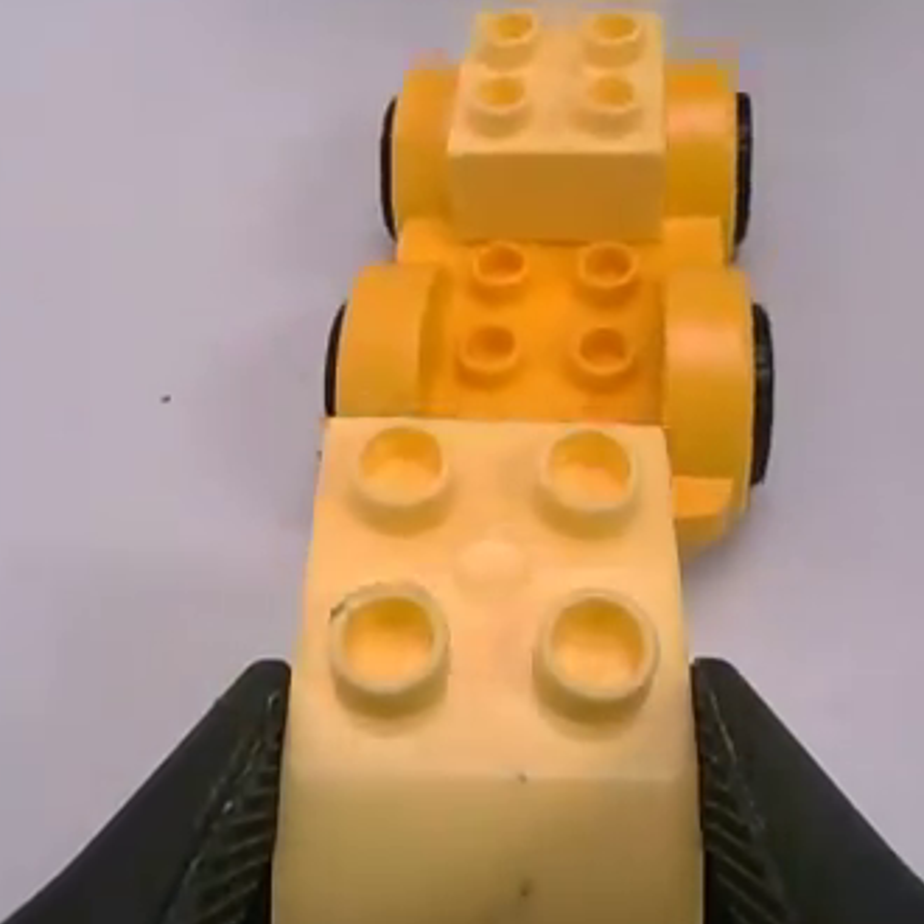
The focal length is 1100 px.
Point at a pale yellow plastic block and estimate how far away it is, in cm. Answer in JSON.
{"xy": [488, 785], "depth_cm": 8.1}
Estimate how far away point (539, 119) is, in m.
0.162
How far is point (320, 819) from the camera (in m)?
0.081
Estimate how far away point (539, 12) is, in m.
0.178
